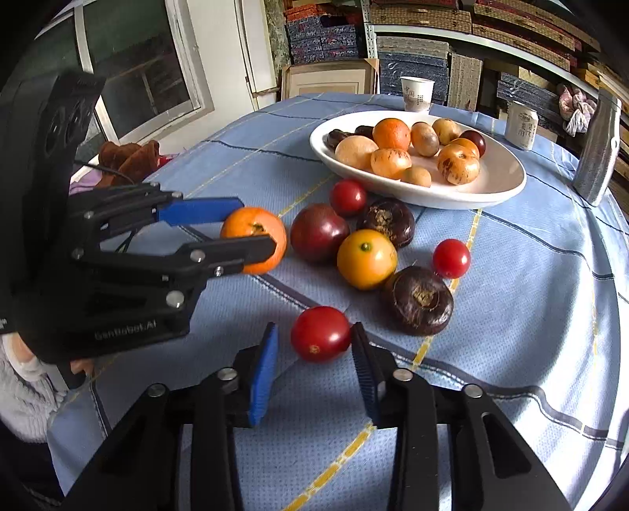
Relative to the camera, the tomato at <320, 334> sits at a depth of 11.0 cm.
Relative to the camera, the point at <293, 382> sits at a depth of 12.0 cm.
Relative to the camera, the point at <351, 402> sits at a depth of 10.9 cm.
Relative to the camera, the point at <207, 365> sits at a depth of 13.2 cm.
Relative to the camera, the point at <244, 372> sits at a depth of 8.0 cm.
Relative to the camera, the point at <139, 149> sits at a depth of 52.2 cm.
